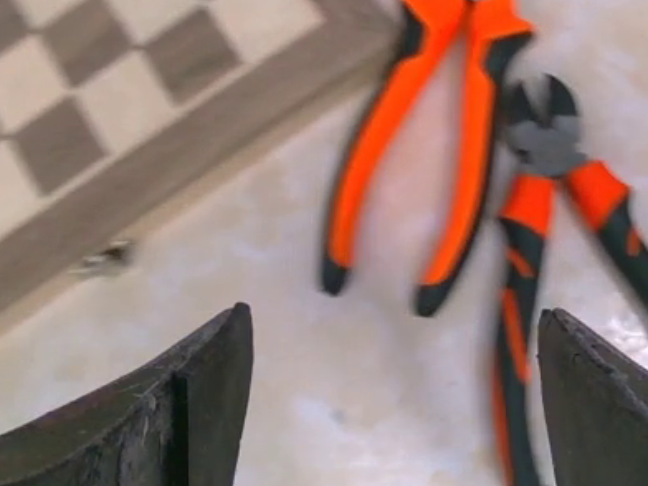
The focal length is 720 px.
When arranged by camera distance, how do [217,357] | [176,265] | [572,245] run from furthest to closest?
[176,265] → [572,245] → [217,357]

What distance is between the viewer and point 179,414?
10.3cm

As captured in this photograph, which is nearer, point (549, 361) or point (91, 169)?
point (549, 361)

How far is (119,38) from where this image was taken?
0.931 ft

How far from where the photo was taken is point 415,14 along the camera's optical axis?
0.852ft

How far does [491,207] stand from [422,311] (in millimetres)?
50

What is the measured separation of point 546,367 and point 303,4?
18.3 centimetres

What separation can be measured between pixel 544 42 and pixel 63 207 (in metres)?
0.196

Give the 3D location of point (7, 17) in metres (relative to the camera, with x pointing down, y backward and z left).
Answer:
(-0.089, -0.294, 0.123)

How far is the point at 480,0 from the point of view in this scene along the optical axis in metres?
0.261

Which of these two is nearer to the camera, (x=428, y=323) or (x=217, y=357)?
(x=217, y=357)

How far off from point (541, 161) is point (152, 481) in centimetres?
20.1

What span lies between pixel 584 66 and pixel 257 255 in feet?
0.491

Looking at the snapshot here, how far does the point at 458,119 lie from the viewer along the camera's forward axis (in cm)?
27.8

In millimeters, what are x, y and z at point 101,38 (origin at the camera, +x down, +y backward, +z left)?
(-79, -285, 85)

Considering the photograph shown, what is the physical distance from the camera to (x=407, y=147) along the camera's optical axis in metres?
0.281

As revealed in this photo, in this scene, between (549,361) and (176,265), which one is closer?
(549,361)

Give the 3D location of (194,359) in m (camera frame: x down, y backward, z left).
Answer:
(0.018, -0.113, 0.019)

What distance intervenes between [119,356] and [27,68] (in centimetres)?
11.8

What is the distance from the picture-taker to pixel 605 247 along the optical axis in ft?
0.824

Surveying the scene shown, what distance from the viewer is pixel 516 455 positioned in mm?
250

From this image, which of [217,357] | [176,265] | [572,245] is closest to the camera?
[217,357]

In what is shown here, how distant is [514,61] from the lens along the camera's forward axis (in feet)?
0.880
